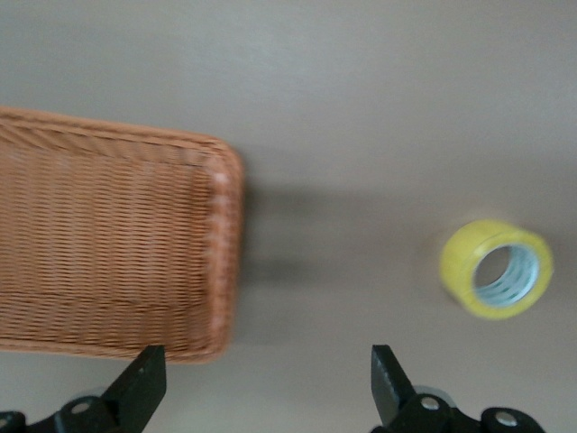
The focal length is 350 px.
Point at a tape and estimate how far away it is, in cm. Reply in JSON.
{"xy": [499, 299], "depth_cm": 41.8}
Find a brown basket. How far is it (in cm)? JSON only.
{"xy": [121, 218], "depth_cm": 38.5}
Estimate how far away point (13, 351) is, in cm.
35.7
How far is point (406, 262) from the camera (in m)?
0.429
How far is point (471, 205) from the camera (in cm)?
41.5
